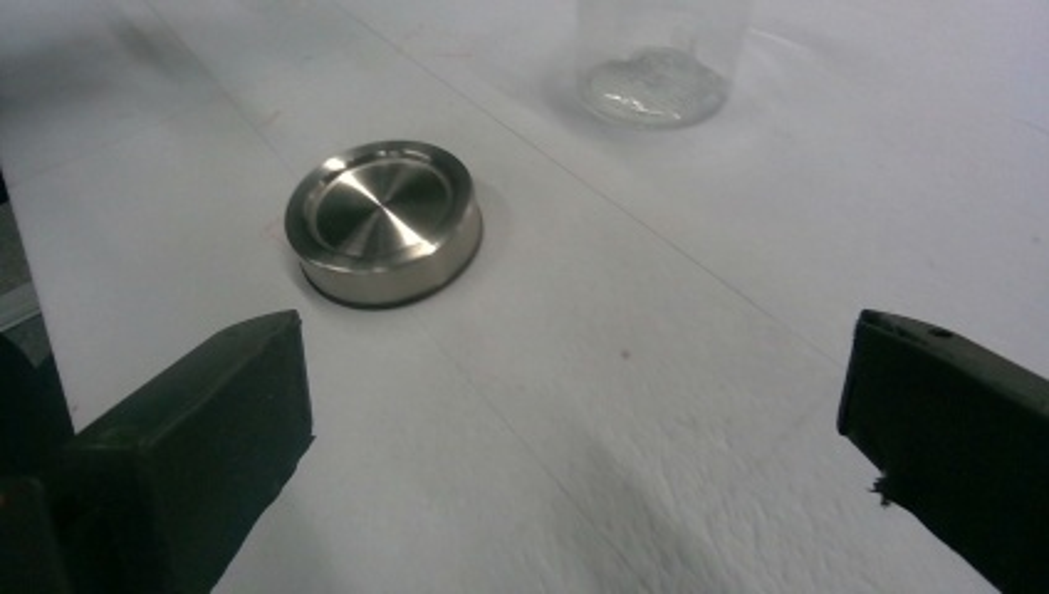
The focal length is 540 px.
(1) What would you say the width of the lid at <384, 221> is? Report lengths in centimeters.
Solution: 6.6 cm
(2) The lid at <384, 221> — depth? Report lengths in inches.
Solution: 7.7 in
